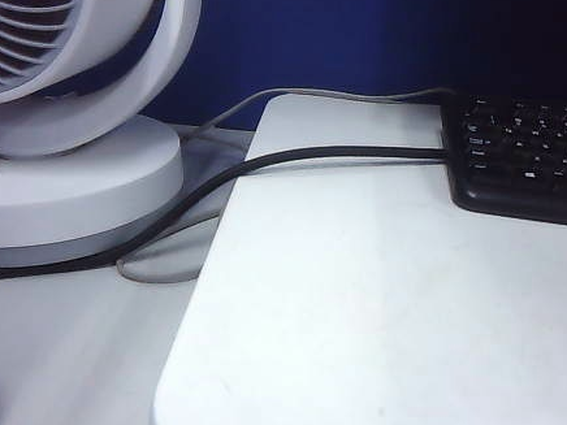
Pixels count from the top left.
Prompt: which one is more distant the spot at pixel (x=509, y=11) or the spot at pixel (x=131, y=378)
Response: spot at pixel (x=509, y=11)

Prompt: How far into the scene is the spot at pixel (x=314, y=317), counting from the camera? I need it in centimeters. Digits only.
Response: 27.5

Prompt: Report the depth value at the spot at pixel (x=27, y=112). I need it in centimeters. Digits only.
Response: 42.2

